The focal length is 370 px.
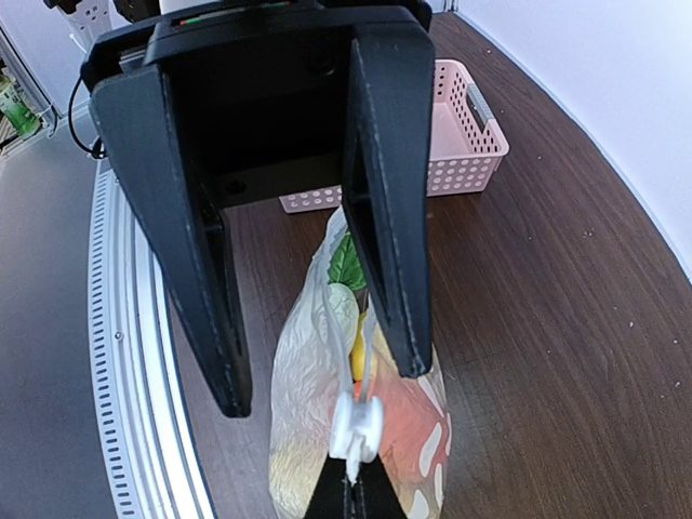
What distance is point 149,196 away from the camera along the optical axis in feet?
0.207

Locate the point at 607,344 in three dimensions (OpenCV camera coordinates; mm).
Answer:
(311, 106, 363)

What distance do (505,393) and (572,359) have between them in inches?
3.76

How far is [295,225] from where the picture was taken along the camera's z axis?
18.14 inches

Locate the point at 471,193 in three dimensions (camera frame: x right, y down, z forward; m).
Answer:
(0.163, -0.087, 0.472)

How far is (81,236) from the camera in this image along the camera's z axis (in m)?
0.473

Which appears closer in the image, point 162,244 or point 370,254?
point 162,244

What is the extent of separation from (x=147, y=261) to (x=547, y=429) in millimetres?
534

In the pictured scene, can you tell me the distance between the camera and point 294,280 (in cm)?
42.5

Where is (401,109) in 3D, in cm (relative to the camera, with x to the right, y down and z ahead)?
(1.1, -3.1, 7.3)

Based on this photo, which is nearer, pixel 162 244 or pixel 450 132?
pixel 162 244

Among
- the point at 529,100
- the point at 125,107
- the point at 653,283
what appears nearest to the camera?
the point at 125,107

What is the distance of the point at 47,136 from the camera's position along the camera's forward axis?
2.024 feet

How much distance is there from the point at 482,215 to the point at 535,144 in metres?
0.185

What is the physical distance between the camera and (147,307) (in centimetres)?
41.4

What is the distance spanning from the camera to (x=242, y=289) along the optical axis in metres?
0.423

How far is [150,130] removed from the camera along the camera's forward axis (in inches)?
2.50

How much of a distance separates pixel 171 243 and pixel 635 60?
2.118 feet

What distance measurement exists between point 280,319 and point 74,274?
1.120ft

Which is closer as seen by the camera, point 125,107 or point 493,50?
point 125,107

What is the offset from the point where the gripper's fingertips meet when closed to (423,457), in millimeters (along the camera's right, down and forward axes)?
(41, 64, 100)

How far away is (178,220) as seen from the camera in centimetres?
6.4

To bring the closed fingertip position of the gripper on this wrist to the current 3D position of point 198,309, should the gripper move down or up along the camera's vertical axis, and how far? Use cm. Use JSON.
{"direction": "up", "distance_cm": 4.5}

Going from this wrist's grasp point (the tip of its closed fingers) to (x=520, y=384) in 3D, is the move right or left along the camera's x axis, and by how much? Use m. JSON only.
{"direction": "right", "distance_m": 0.182}

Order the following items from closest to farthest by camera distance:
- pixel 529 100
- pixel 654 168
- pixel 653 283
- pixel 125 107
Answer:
pixel 125 107 → pixel 653 283 → pixel 654 168 → pixel 529 100

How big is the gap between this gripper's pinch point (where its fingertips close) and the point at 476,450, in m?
0.301

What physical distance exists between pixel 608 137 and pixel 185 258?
678 millimetres
